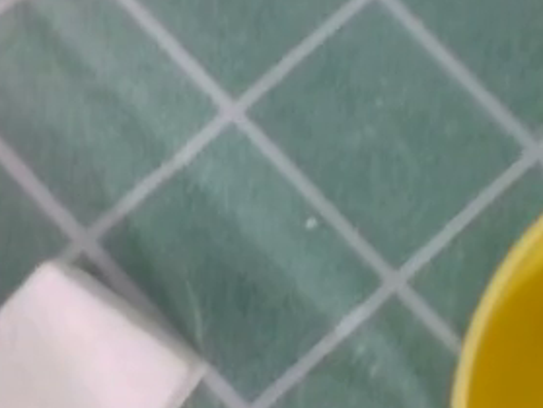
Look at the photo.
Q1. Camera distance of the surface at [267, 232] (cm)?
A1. 27.1 centimeters

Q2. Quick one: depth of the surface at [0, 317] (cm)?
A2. 23.1 centimeters

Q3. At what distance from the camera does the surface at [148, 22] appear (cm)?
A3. 27.9 centimeters

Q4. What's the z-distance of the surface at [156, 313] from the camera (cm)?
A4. 26.8 centimeters

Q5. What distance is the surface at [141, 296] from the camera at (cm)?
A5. 26.9 centimeters

